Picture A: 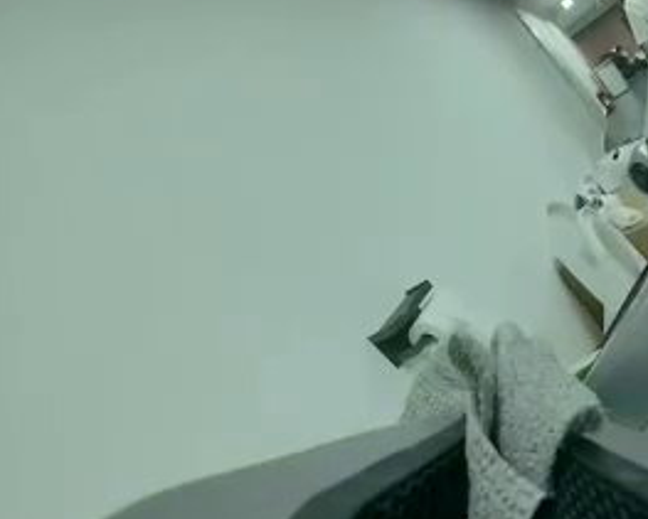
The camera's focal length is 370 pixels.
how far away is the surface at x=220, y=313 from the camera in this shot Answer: around 0.691 m
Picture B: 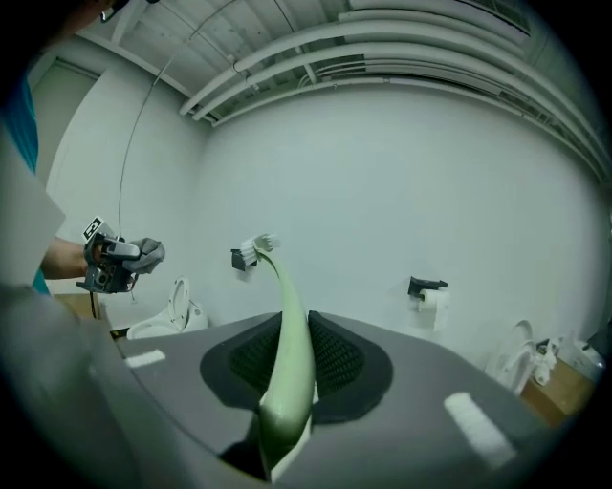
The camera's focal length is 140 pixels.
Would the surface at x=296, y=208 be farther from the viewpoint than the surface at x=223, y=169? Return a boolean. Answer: false
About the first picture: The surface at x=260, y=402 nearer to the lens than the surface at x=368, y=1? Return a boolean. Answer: true
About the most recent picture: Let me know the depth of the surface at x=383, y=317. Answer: around 0.664 m
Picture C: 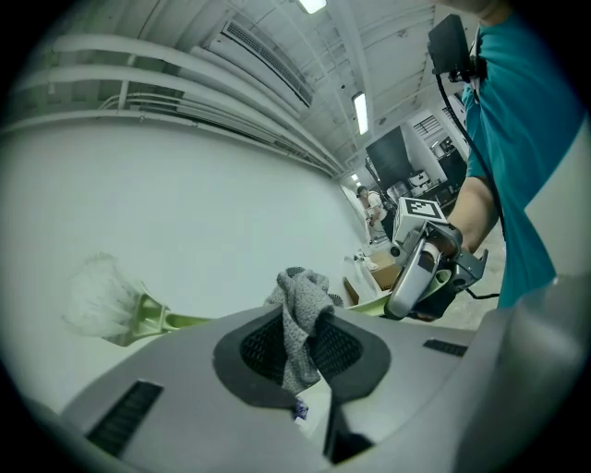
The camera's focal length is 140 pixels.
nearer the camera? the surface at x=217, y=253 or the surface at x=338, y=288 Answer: the surface at x=217, y=253
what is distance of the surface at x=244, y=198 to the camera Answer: around 0.971 m
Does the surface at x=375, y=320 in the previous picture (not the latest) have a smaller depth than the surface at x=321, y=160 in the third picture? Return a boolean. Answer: true
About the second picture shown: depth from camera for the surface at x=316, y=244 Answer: around 0.834 m
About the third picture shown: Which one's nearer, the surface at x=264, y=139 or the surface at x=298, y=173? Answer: the surface at x=264, y=139
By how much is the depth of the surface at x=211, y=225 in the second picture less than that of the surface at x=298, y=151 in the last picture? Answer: 0.841 m
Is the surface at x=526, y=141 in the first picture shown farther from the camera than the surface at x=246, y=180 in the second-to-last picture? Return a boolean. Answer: true
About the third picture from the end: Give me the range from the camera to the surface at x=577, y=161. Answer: around 2.106 m
